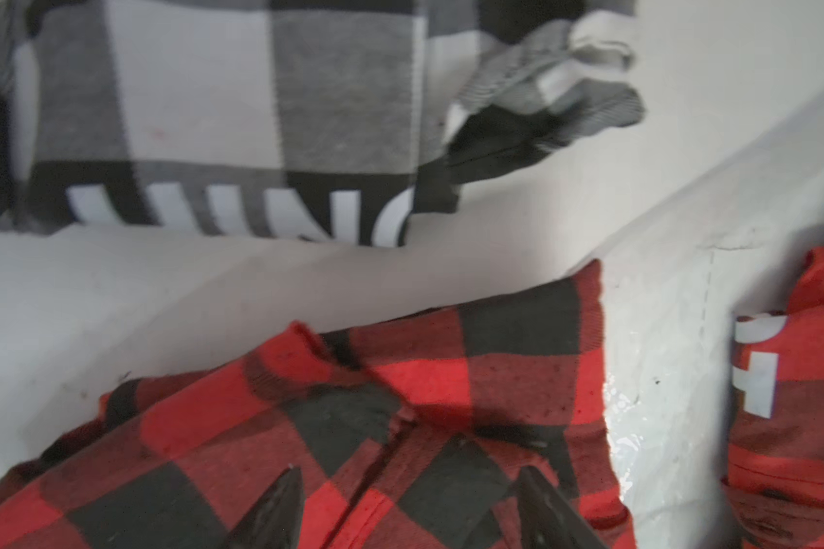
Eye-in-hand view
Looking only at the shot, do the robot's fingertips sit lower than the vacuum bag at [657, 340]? yes
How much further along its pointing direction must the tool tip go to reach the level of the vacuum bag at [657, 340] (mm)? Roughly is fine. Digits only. 71
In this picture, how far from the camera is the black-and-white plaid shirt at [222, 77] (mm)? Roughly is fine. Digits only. 92
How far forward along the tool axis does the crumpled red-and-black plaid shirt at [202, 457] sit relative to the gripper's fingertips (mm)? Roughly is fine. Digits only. 8
